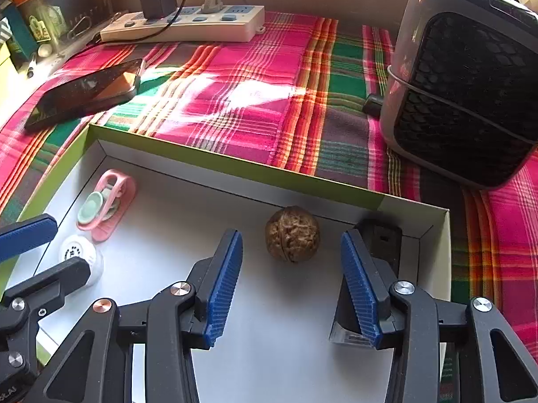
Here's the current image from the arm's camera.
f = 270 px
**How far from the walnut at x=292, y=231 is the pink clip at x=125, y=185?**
Close to 10.9 cm.

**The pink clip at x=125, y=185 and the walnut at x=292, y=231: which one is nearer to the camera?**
The closer one is the walnut.

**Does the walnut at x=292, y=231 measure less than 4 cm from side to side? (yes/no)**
Yes

